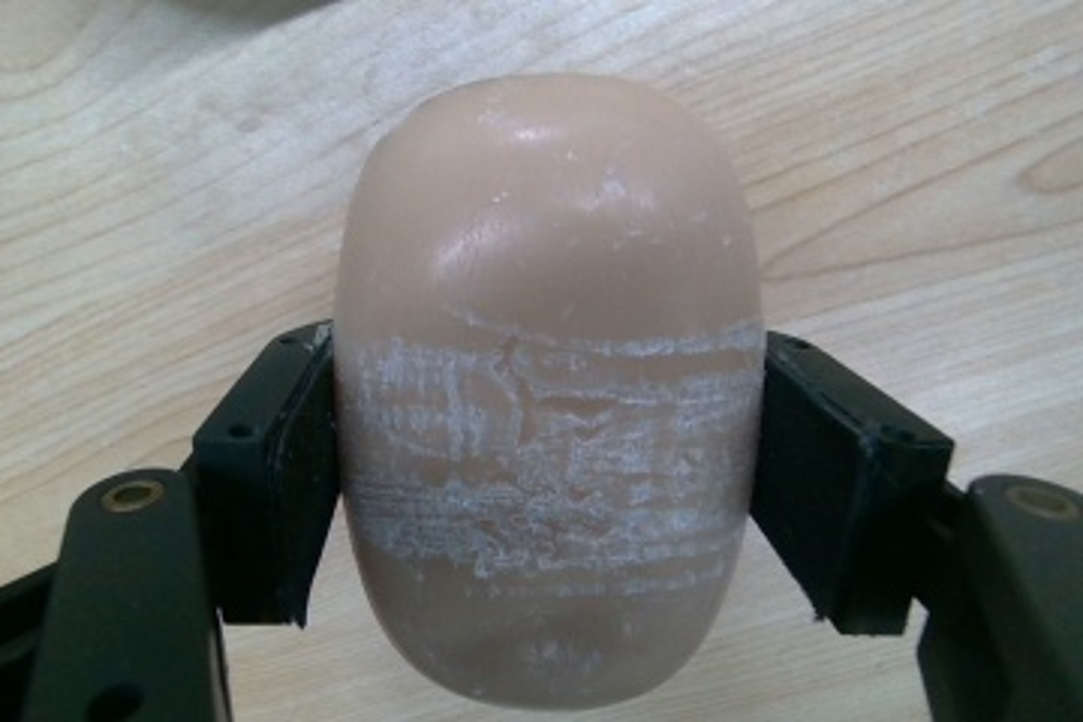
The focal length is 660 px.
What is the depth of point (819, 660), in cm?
15.2
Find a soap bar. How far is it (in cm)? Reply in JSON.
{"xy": [552, 338], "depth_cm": 7.7}
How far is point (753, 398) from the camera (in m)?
0.085
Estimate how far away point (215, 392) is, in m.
0.147
